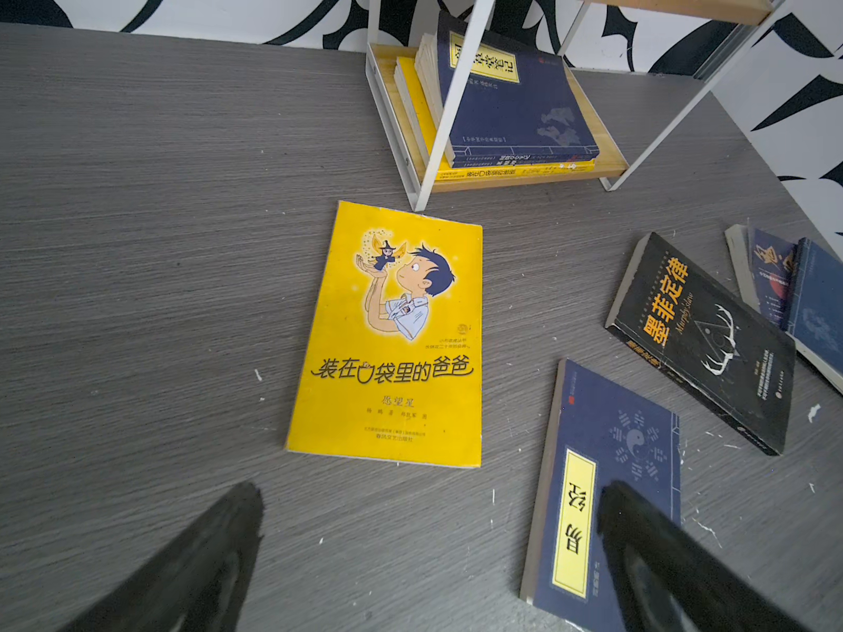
Horizontal position check: is the yellow book at pixel [390, 339] right or left of the navy book at pixel [615, 437] in the image? Left.
Would the gripper fingertips undershoot the yellow book at pixel [390, 339] given a forward move of 10 inches? Return a boolean. False
left or right: which way does the black book at pixel [702, 339] go to reach the yellow book at pixel [390, 339]? Left.
Ignoring left and right, is the black book at pixel [702, 339] up or down from the navy book at pixel [615, 437] in the picture? Up.
The navy book at pixel [615, 437] doesn't move. Which direction in the frame, up or down, does the yellow book at pixel [390, 339] have to travel to reach it? Down.
